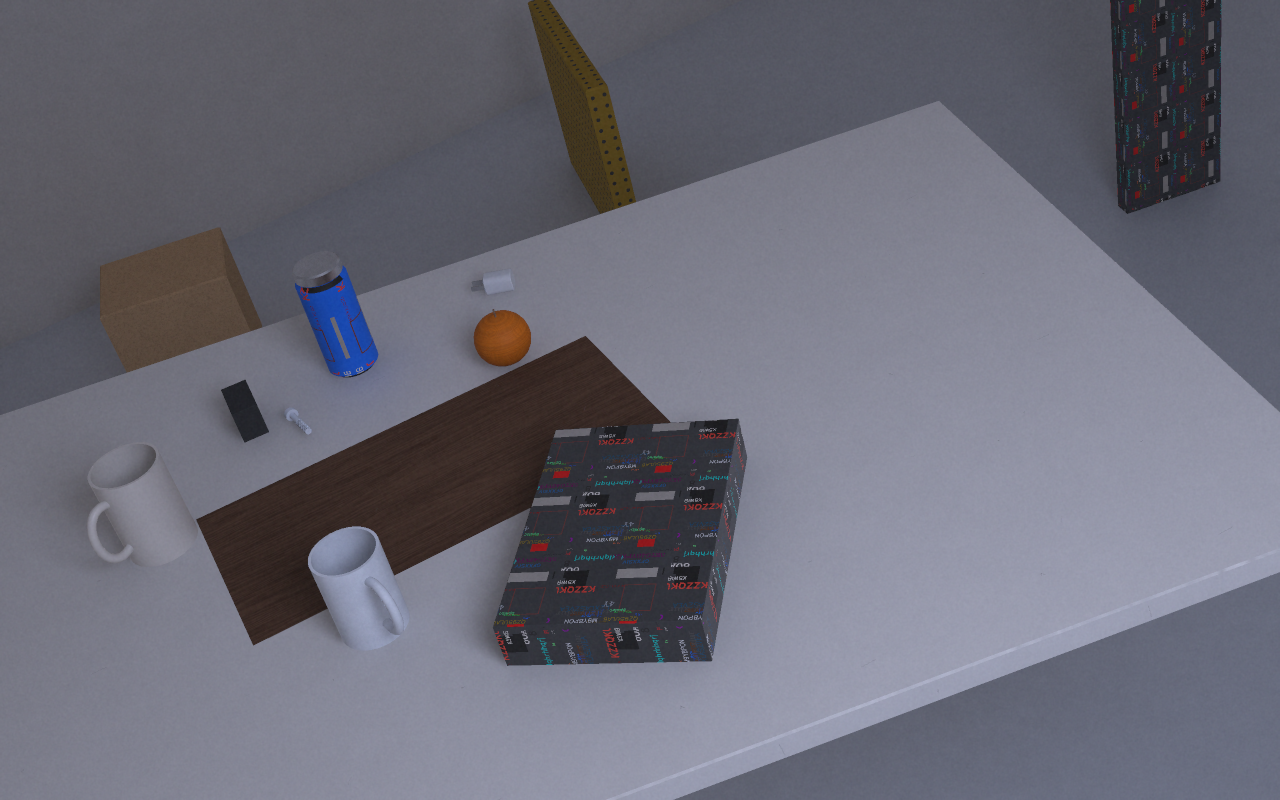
the spot at (1141, 176) z distance from camera - 3.35 m
lens-to-spot at (367, 346) distance - 1.92 m
real distance the box at pixel (244, 411) to the spot at (323, 467) - 0.13 m
the spot at (1135, 513) depth from viewpoint - 1.47 m
